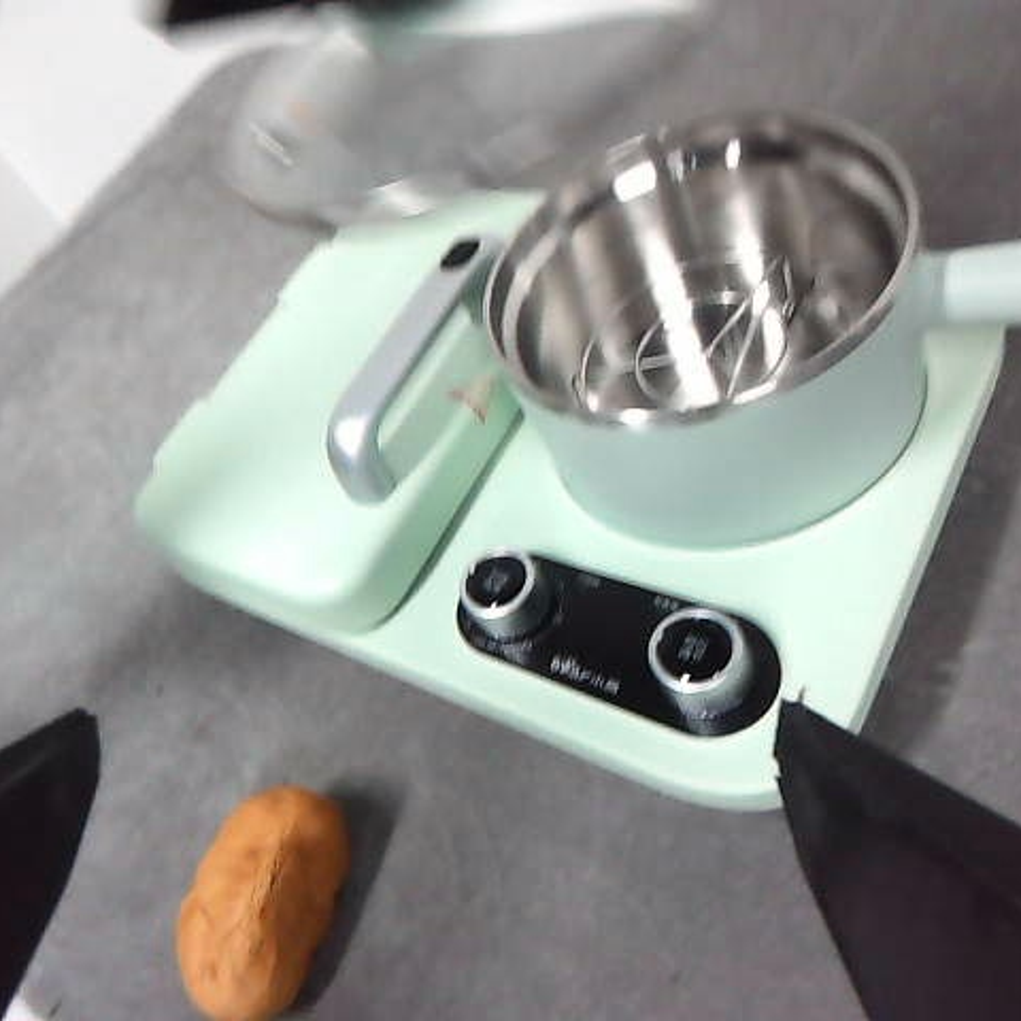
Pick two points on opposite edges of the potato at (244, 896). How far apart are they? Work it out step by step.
Physical size ≈ 6.2 cm
Edges: (194, 874), (328, 934)
Apparent size = √((328 − 194)² + (934 − 874)²) = 147 px
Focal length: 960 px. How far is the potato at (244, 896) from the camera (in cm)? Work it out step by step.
Distance from the camera = focal length × physical size / apparent size = 960 × 6.2 / 147 = 40.5 cm
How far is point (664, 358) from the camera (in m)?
0.384
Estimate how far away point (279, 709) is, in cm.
48.8
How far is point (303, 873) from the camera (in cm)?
39.5
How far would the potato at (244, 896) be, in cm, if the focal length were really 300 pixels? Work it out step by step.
Distance from the camera = focal length × physical size / apparent size = 300 × 6.2 / 147 = 12.7 cm
